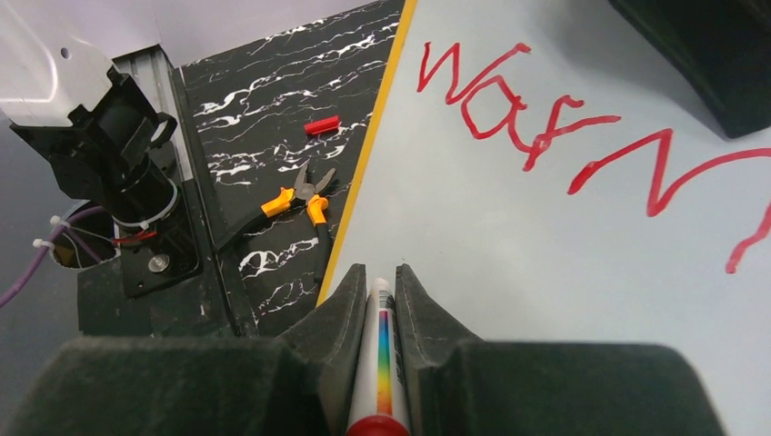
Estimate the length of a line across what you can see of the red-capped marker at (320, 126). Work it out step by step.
Actual span ≈ 4.0 cm
Endpoints: (306, 131), (339, 121)
Apparent span = √((339 − 306)² + (131 − 121)²) = 34 px
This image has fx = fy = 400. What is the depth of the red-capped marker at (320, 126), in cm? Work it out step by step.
Depth = focal length × actual span ÷ apparent span = 400 × 4.0 ÷ 34 = 47.1 cm
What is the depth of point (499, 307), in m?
0.198
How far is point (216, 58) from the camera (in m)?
0.569
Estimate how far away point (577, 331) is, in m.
0.179
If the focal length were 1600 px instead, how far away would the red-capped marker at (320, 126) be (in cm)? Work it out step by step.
Depth = focal length × actual span ÷ apparent span = 1600 × 4.0 ÷ 34 = 188.2 cm
